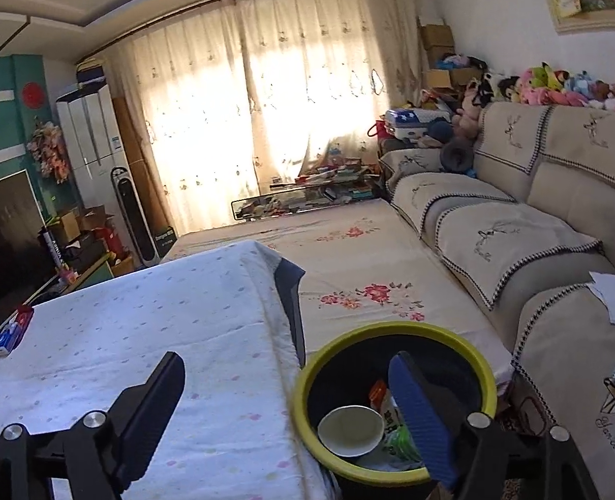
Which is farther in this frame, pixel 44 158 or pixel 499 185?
pixel 44 158

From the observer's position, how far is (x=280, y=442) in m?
0.226

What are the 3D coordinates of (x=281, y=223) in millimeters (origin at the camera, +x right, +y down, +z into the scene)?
(-196, -204, 2393)

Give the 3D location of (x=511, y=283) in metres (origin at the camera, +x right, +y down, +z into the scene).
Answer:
(0.630, 0.087, 0.810)

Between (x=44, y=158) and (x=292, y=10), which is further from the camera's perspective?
(x=292, y=10)

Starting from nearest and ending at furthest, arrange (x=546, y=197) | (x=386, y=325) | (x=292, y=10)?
(x=386, y=325) → (x=546, y=197) → (x=292, y=10)

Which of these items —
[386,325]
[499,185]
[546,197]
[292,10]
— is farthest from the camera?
[292,10]

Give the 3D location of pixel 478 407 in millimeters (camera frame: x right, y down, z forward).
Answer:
(194, 168, 276)

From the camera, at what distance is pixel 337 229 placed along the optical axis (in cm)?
206.6

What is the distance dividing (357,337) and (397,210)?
1912 millimetres

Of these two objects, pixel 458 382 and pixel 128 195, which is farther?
pixel 128 195

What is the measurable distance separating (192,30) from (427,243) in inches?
105.54

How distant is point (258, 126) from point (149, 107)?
109.8 centimetres

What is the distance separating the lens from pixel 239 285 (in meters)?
0.471

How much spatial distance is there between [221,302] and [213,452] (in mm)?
250

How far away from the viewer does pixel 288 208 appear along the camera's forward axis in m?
2.615

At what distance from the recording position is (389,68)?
8.020ft

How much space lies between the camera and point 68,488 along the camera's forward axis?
16.6cm

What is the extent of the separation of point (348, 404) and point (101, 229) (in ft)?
8.015

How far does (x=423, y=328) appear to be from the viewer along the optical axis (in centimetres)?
38.6

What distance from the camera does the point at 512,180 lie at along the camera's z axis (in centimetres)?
144.9

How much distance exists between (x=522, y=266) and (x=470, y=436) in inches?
38.06

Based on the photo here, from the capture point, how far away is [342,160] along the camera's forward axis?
2748mm
